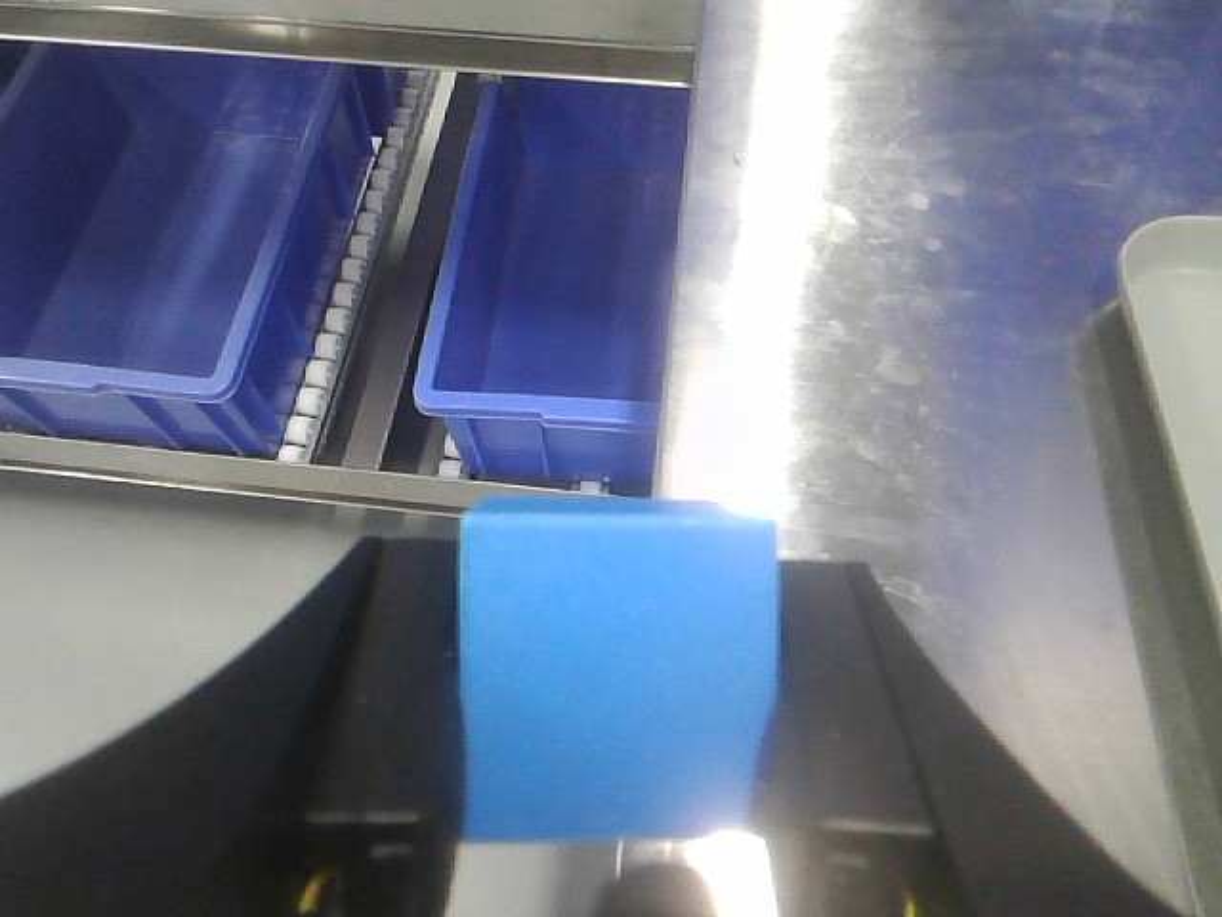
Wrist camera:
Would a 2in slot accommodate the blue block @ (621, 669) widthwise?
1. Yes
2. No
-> 1.
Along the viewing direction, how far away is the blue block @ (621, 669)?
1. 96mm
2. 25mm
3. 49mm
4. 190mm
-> 1.
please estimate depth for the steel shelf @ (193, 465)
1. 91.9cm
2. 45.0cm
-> 1.
